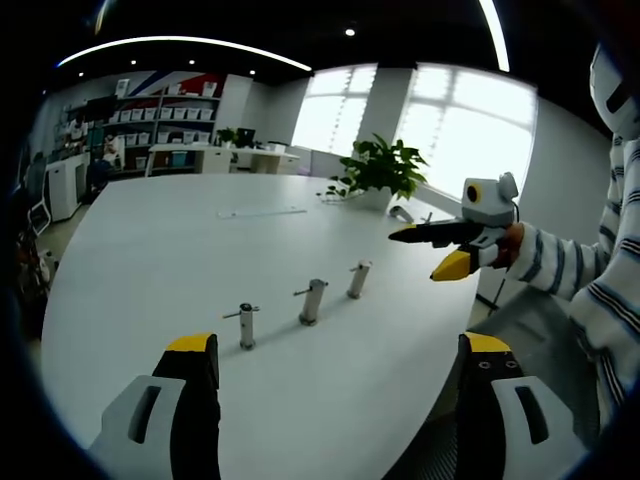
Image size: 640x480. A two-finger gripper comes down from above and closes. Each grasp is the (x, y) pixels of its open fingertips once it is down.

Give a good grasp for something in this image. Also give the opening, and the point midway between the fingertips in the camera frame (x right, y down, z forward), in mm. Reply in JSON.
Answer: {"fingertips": [[300, 296], [320, 310]], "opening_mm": 33, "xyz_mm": [-30, 73, 259]}

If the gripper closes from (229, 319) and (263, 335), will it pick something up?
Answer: Yes

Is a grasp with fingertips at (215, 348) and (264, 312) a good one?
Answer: Yes

